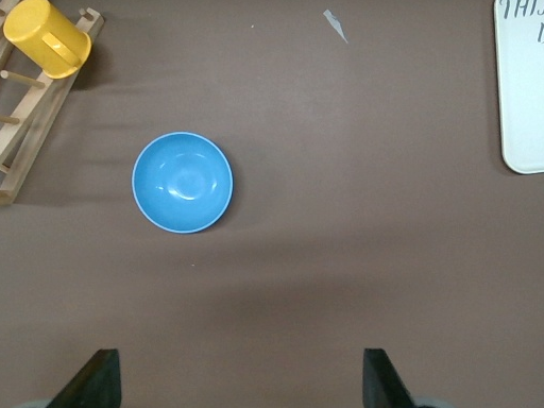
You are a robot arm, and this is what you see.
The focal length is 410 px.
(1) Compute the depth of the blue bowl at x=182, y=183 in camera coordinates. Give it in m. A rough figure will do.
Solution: 0.59 metres
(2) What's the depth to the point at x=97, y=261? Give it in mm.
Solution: 606 millimetres
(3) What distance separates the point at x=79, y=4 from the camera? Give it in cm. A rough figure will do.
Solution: 57 centimetres
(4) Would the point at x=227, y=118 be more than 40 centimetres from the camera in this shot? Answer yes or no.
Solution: Yes
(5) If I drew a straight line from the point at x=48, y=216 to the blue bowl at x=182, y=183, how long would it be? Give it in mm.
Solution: 208 millimetres
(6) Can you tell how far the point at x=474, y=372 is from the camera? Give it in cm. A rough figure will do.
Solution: 61 centimetres
